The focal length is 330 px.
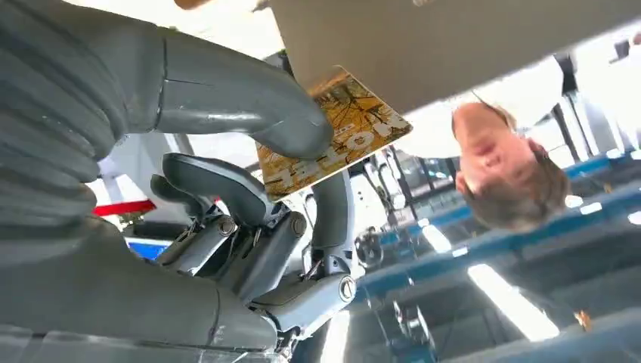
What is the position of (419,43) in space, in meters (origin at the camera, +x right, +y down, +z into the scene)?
(0.107, -0.153, 0.354)

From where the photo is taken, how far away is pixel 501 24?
0.34 metres

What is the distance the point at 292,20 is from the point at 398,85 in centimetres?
16.7

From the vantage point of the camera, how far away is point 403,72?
352mm

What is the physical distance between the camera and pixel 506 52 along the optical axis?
0.33 metres

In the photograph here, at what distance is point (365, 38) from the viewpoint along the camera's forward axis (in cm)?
37.4

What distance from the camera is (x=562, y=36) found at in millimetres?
321

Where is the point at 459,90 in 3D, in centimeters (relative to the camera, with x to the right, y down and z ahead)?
(14.1, -9.6, 33.3)

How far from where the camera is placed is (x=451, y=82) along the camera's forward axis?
1.104 ft

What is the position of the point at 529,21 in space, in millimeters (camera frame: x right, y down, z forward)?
(213, -166, 330)

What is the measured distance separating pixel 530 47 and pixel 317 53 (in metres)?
0.22

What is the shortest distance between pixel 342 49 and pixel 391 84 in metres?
0.07

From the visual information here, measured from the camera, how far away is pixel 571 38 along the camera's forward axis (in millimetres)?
318

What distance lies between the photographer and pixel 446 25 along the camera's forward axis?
0.35m

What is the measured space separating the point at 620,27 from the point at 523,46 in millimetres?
82

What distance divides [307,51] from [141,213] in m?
1.17

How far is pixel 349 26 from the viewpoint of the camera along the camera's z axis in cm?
38.3

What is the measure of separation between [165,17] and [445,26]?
351mm
